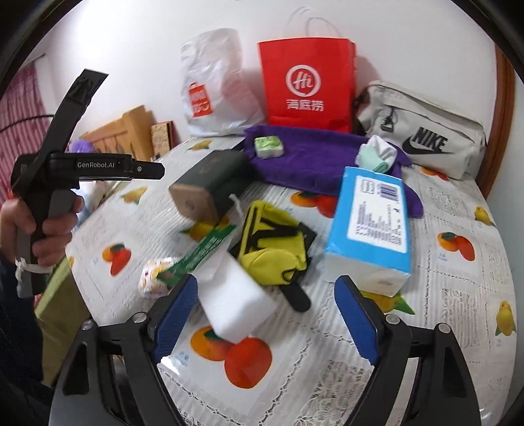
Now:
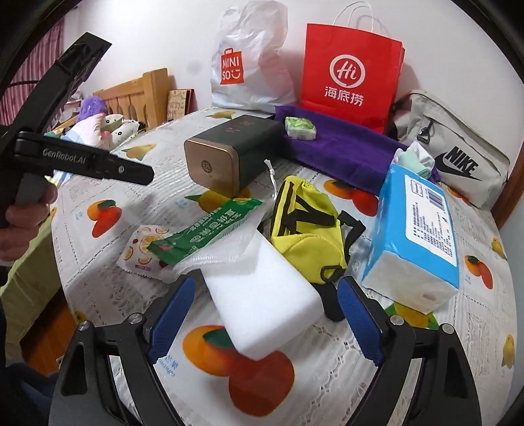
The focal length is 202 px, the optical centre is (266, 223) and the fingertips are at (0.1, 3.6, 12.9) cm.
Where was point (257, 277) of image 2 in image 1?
[227, 286]
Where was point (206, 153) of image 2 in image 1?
[187, 195]
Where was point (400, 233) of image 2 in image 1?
[342, 234]
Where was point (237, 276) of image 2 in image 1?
[214, 287]
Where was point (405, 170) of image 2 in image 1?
[359, 171]
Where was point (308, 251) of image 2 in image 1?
[267, 262]
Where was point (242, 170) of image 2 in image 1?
[219, 202]
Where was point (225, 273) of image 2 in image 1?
[207, 286]
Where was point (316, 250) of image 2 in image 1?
[273, 260]
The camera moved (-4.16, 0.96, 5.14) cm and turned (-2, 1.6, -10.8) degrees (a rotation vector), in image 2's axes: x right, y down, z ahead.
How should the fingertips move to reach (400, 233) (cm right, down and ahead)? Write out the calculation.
Match in image 1: (342, 234)
Lens distortion: too large to triangulate
Depth ~ 13.5 cm
Right of the camera ~ 10.7 cm
Down from the camera ~ 0.8 cm
Offset = (right, down, depth) - fingertips = (10.7, 0.8, 13.5) - (0.1, 3.6, 12.9) = (10.6, -2.8, 0.6) cm
Between the fingers? no
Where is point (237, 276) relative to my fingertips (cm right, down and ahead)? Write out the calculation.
Match in image 1: (214, 287)
Lens distortion: too large to triangulate
Depth ~ 11.2 cm
Right of the camera = (x - centre x) * depth / focal length = (237 - 266) * 11.2 / 202 = -1.6 cm
Down from the camera = (y - centre y) * depth / focal length = (276 - 223) * 11.2 / 202 = 2.9 cm
Offset = (right, down, depth) - fingertips = (-1.6, 2.9, 11.2) - (0.1, 3.6, 12.9) = (-1.7, -0.7, -1.7) cm
Between the fingers? maybe
